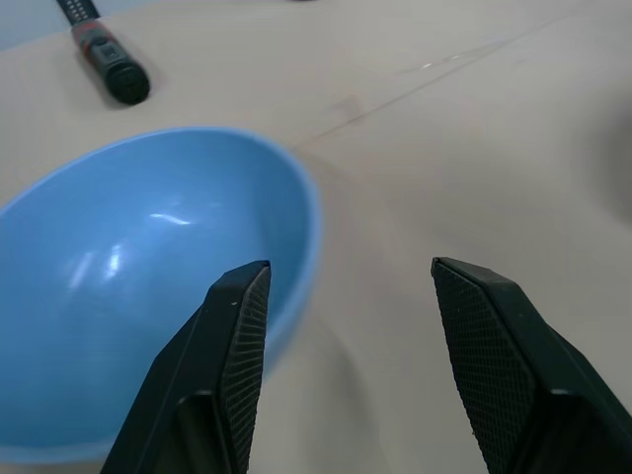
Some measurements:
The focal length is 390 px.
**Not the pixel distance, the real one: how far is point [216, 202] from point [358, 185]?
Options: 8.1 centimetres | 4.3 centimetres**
8.1 centimetres

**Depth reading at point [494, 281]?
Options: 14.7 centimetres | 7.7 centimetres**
7.7 centimetres

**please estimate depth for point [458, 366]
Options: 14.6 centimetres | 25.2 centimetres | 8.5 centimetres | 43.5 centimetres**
8.5 centimetres

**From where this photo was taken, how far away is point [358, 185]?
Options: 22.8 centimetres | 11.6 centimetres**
22.8 centimetres

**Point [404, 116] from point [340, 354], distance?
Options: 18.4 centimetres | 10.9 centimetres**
18.4 centimetres

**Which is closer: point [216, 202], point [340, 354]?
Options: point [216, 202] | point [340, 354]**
point [340, 354]

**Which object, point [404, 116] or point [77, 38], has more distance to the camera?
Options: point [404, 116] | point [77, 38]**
point [77, 38]

